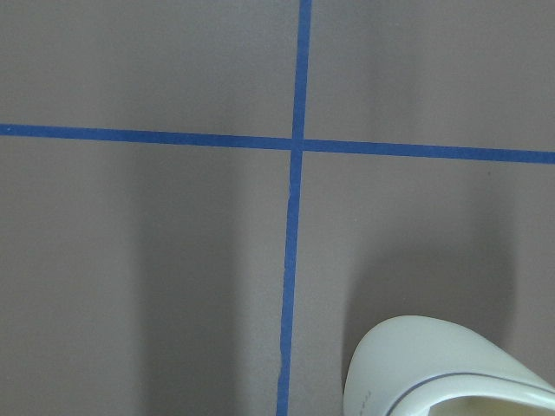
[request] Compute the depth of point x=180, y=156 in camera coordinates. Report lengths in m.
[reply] It's about 0.348 m away.
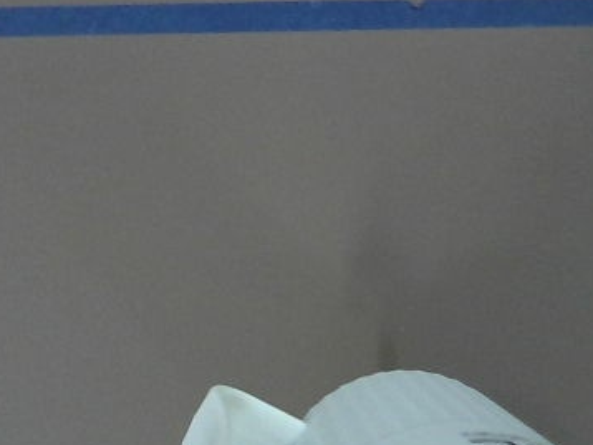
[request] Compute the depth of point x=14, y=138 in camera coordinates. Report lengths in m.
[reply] It's about 0.273 m away.
